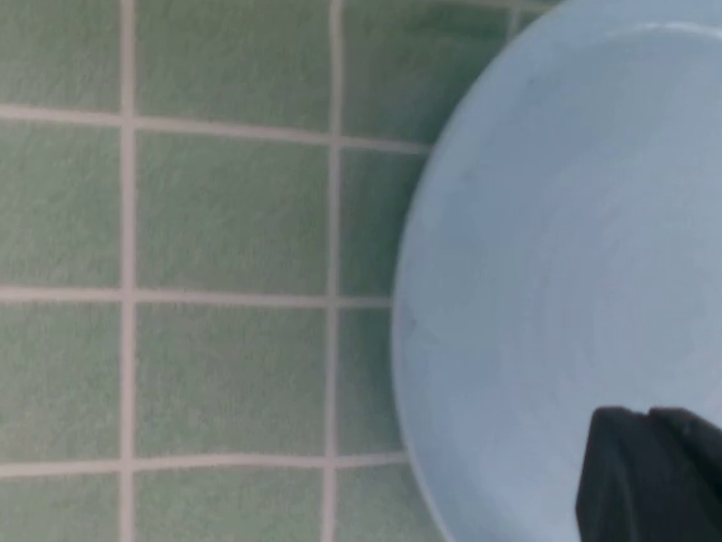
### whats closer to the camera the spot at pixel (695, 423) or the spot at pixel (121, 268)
Looks like the spot at pixel (695, 423).

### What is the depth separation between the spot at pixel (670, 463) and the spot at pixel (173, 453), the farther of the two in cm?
Approximately 9.1 centimetres.

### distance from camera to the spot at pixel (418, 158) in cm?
Depth: 19.9 centimetres.

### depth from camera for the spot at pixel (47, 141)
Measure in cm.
17.4 centimetres, roughly.

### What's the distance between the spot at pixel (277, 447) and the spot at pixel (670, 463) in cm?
11.5 centimetres or so.

